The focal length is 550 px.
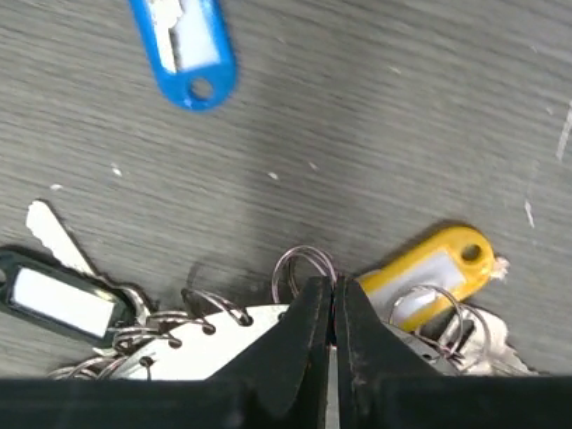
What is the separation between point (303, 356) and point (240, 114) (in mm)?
84

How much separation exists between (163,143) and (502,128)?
0.10 m

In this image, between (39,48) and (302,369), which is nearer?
(302,369)

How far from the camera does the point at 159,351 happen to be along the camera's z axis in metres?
0.18

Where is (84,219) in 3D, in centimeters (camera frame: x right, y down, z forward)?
(-5.9, 0.2, 16.8)

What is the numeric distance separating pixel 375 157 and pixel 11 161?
0.10 metres

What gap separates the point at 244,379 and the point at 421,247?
94 millimetres

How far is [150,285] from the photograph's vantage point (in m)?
0.17

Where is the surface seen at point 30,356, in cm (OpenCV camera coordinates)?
(-8.1, 4.6, 18.3)

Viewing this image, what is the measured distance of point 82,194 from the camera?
0.542 ft

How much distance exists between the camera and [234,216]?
0.17m

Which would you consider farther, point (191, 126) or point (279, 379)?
point (191, 126)

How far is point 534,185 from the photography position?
158mm

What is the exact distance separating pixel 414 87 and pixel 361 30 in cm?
2.1

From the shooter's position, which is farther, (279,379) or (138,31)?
(138,31)

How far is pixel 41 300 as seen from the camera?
175 millimetres

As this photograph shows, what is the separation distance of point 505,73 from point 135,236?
11.7cm

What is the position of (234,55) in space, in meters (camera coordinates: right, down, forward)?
(-0.013, -0.043, 0.151)

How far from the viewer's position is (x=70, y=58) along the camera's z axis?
0.505 ft

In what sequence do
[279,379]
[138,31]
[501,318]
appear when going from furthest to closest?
[501,318], [138,31], [279,379]

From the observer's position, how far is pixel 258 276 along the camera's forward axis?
0.17 meters

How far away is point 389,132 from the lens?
15.5cm

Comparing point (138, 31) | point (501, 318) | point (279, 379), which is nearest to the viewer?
point (279, 379)
